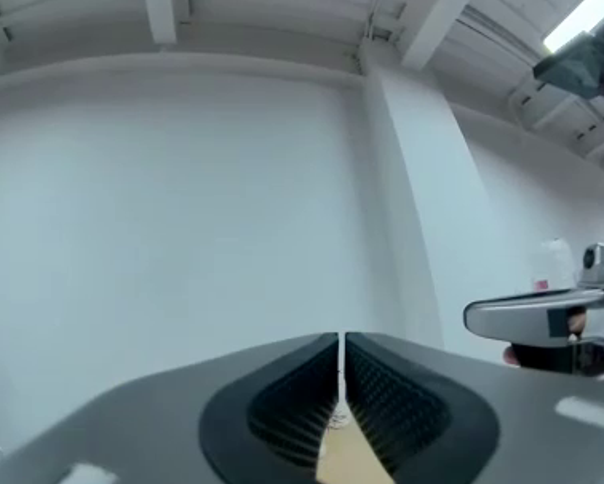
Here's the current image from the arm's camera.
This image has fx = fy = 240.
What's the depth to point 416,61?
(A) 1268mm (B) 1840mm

(A) 1268mm

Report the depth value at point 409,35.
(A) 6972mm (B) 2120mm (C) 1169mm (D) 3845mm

(C) 1169mm

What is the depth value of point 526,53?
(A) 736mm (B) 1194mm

(B) 1194mm

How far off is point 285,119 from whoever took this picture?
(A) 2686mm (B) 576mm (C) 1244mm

(C) 1244mm

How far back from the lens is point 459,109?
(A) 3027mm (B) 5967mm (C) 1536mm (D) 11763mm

(C) 1536mm

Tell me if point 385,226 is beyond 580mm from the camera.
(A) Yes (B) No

(A) Yes

